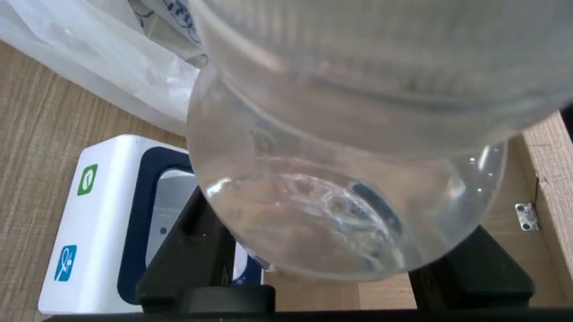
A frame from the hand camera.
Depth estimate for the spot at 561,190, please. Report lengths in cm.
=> 21.0
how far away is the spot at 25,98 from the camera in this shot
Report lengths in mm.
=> 175
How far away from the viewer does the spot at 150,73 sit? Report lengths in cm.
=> 17.8
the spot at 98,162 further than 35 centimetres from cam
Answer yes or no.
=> no
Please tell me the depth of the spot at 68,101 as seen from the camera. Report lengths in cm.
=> 19.3
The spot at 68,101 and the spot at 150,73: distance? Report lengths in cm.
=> 6.5
